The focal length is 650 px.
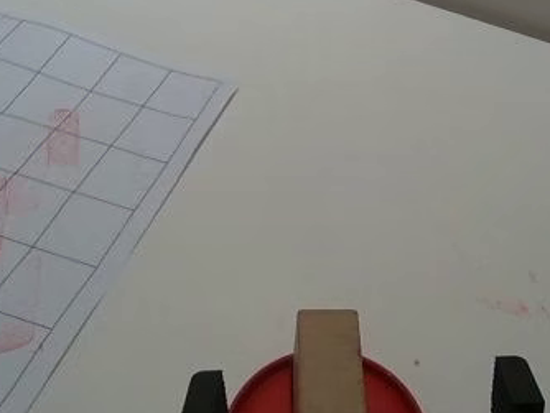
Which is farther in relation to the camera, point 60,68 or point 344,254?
point 60,68

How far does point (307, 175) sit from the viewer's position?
0.930ft

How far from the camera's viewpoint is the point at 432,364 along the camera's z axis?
0.227 m

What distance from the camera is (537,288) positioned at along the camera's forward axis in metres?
0.250

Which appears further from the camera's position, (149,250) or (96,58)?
(96,58)

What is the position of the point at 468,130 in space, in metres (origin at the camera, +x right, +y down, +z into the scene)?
(0.094, -0.037, 0.306)

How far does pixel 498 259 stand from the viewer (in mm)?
259

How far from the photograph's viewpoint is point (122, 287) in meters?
0.243

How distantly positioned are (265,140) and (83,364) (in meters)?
0.126

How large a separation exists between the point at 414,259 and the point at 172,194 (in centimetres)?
10.3

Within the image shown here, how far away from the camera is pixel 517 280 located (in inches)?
9.94

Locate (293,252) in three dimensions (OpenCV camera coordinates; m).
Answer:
(0.008, 0.018, 0.257)

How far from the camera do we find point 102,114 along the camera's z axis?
0.300m

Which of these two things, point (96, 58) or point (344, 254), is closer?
point (344, 254)

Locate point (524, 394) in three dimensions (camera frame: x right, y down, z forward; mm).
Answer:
(63, 48, 157)

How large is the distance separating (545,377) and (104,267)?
167 mm

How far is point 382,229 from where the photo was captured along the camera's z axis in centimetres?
26.7

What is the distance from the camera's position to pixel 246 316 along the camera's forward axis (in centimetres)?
23.7

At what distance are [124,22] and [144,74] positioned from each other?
0.041 metres

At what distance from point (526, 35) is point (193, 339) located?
10.57 inches

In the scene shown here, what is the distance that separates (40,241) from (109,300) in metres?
0.039
